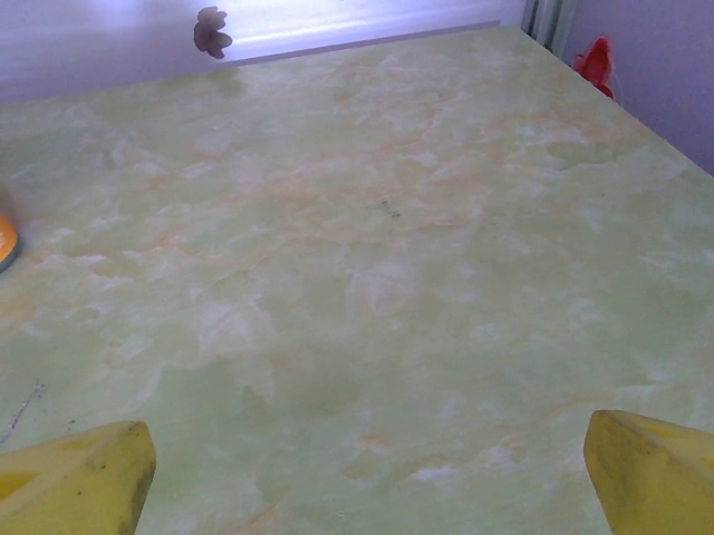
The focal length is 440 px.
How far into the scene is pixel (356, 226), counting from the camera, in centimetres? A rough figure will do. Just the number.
24
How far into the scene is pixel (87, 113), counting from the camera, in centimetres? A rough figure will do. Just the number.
34
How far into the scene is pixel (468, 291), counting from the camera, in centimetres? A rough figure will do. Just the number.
20
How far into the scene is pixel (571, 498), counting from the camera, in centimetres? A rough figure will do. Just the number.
14
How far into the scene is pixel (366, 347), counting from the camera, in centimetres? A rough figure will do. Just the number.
19
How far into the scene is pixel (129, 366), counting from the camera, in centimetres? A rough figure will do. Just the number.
19
